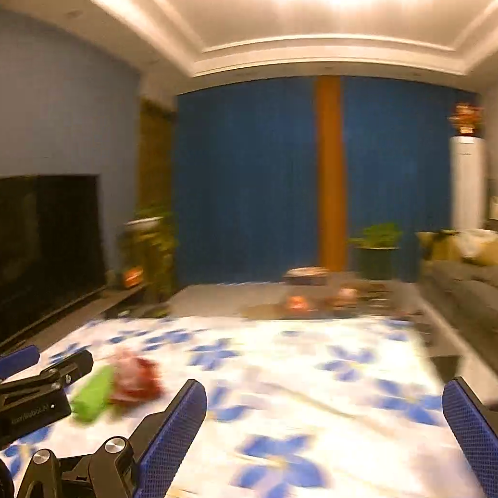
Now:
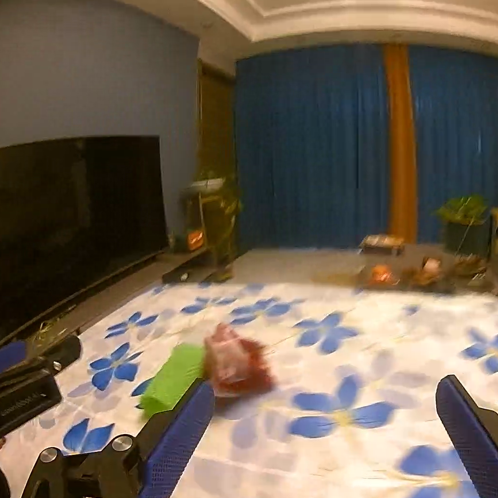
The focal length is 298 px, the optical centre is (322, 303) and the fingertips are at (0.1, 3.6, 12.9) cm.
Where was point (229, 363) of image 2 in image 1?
[125, 375]
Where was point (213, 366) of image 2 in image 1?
[117, 377]
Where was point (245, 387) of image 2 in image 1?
[144, 395]
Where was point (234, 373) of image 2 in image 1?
[130, 383]
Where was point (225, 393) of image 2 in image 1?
[126, 398]
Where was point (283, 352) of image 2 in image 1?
[177, 370]
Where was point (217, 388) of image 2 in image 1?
[119, 394]
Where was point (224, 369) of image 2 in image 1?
[121, 380]
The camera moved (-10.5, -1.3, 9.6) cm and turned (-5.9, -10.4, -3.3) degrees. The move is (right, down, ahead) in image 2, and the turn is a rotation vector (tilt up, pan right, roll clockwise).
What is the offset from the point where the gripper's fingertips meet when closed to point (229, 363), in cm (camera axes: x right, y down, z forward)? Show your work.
In image 1: (125, 375)
Lens distortion: too large to triangulate
Depth ≈ 26.9 cm
Right of the camera ≈ -8.9 cm
Down from the camera ≈ 5.7 cm
From the fingertips = (right, down, depth) − fingertips = (-8.9, 5.7, 26.9) − (0.1, 3.6, 12.9) = (-9.0, 2.1, 14.0) cm
Would closing now pinch that exact spot? no
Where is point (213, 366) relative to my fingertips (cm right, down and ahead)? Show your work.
In image 1: (117, 377)
Lens distortion: too large to triangulate
Depth ≈ 27.0 cm
Right of the camera ≈ -10.6 cm
Down from the camera ≈ 6.1 cm
From the fingertips = (right, down, depth) − fingertips = (-10.6, 6.1, 27.0) − (0.1, 3.6, 12.9) = (-10.7, 2.5, 14.1) cm
Would closing now pinch that exact spot? no
